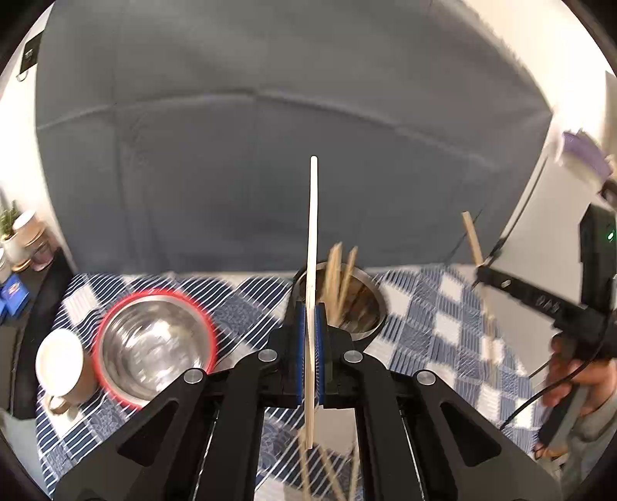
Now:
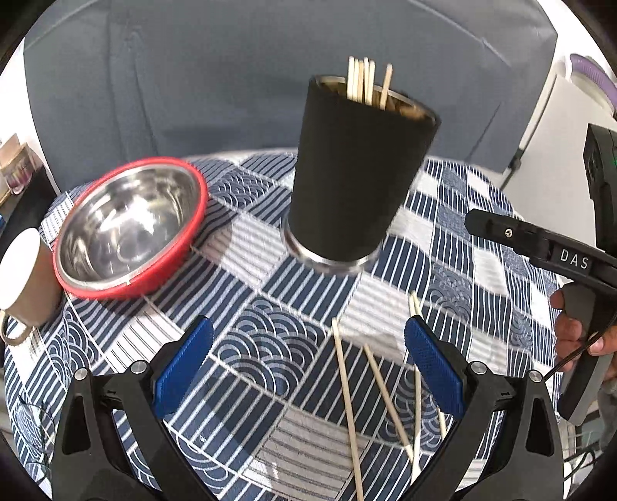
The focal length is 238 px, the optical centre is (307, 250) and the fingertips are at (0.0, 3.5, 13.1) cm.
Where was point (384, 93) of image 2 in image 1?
[348, 271]
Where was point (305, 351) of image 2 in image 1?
[280, 447]
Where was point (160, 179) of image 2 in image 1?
[175, 309]
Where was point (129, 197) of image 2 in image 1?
[151, 317]
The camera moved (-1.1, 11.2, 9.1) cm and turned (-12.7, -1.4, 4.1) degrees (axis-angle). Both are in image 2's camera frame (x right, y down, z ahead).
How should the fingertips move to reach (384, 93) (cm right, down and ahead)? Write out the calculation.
Same point in image 1: (348, 271)
Lens distortion: too large to triangulate
Depth ~ 17.9 cm
Right of the camera ~ 7.3 cm
Down from the camera ~ -14.8 cm
From the fingertips = (right, down, depth) - fingertips = (7.3, -14.8, 17.9) - (0.0, 3.5, 13.1) = (7.3, -18.3, 4.8) cm
Would the fingertips close on that exact spot? no
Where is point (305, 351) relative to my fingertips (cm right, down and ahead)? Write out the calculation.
Same point in image 1: (280, 447)
Lens distortion: too large to triangulate
Depth ~ 18.4 cm
Right of the camera ~ -0.1 cm
Down from the camera ~ 8.3 cm
From the fingertips = (right, down, depth) - fingertips = (-0.1, 8.3, 18.4) - (0.0, 3.5, 13.1) = (-0.1, 4.8, 5.3) cm
Would the fingertips close on that exact spot? no
